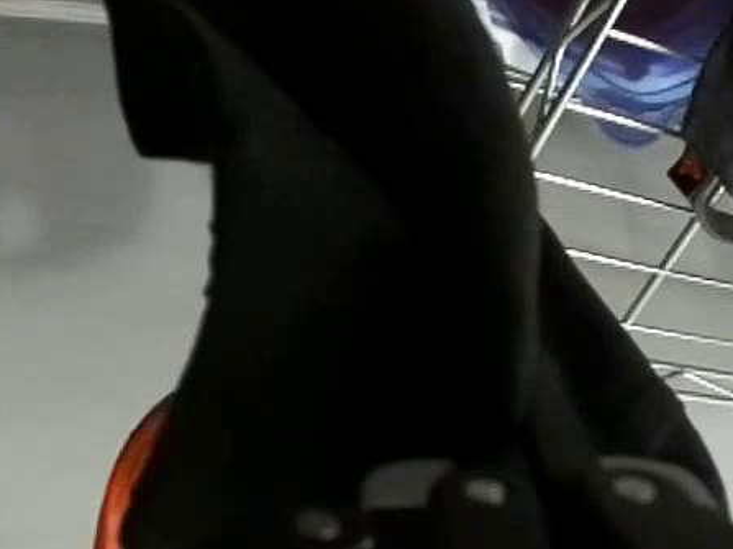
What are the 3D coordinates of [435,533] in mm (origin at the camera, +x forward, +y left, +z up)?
(122, -7, -26)

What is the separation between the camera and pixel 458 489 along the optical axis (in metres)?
0.129

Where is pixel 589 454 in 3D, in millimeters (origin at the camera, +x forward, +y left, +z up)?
(141, -26, -21)

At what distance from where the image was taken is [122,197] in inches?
42.33

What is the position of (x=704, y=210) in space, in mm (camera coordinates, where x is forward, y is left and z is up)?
(467, -127, 24)

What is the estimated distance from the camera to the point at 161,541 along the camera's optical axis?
0.144m

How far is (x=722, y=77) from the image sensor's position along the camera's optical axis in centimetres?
43.0

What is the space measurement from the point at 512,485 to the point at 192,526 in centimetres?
4.0

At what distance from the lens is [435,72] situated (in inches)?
6.82

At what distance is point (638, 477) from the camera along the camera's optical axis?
5.24 inches

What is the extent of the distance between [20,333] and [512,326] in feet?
2.645

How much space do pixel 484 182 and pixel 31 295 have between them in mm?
829

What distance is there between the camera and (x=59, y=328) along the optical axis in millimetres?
923

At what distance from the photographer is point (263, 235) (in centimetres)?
16.6

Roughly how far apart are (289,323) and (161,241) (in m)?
0.900

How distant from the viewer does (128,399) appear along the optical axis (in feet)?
2.891
